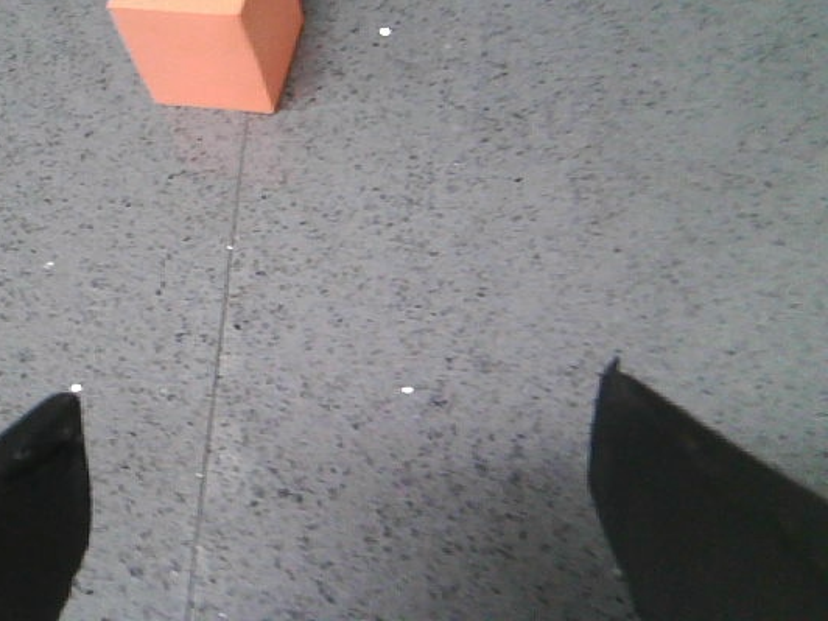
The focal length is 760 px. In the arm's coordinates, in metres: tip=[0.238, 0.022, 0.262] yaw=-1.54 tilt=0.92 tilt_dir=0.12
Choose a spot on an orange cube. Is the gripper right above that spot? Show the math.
Orange cube: pixel (203, 2)
Going straight down, the gripper lands at: (402, 582)
Error right in the image ≈ -0.065 m
Error up in the image ≈ 0.207 m
Image right, in the arm's axes = (cos(yaw), sin(yaw)) = (cos(-1.54), sin(-1.54)) = (0.031, -1.000)
Image up, in the arm's axes = (-sin(yaw), cos(yaw)) = (1.000, 0.031)
Move = error right × image right + error up × image up = -0.065 × (0.031, -1.000) + 0.207 × (1.000, 0.031) = (0.205, 0.071) m
Target = tip + move = (0.238, 0.022) + (0.205, 0.071) = (0.443, 0.093) m
Distance to move = √(0.205² + 0.071²) = 0.217 m
Lined up (within 0.02 m)? 0.217 ≥ 0.02, so no
